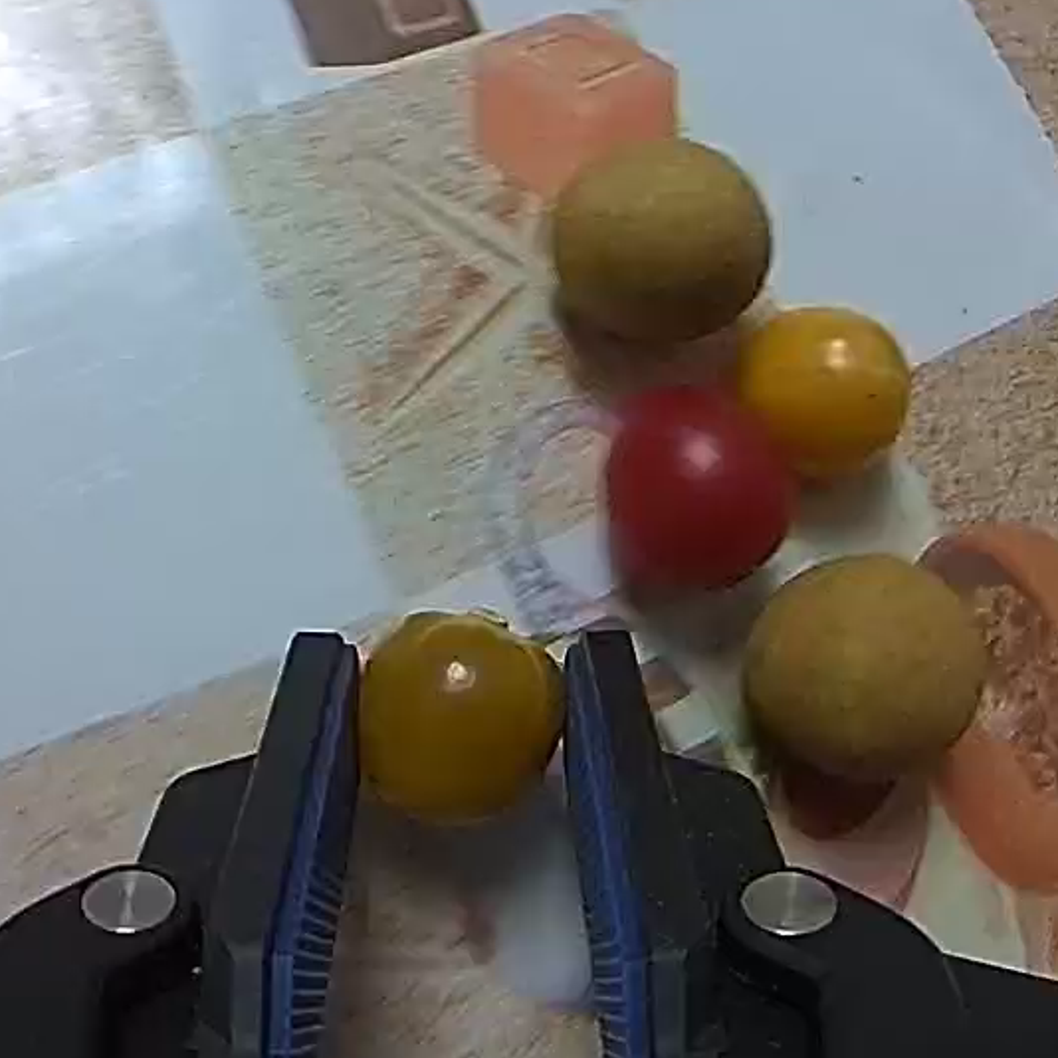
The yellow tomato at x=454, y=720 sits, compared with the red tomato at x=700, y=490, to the left in the photo.
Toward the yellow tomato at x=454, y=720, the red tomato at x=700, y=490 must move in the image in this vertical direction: down.
